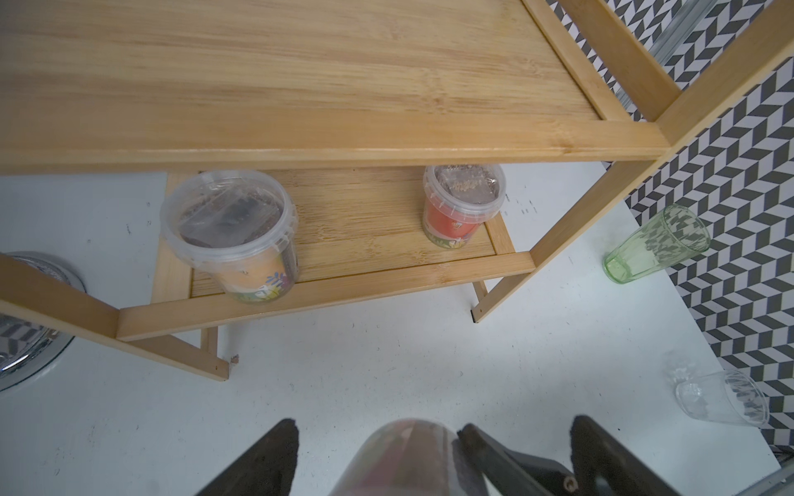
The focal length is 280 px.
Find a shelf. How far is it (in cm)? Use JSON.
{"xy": [300, 64], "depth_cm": 12.7}
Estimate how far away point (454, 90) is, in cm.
14.6
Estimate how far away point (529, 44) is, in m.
0.19
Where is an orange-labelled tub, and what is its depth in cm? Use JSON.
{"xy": [240, 241], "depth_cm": 16.2}
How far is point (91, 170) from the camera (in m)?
0.09
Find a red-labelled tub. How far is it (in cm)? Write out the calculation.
Pixel: (461, 201)
Endpoints: (424, 206), (501, 206)
Apparent size = 501 - 424 = 77 px
True size ≈ 6.5 cm
Depth = focal length * true size / apparent size = 280 * 6.5 / 77 = 23.6 cm
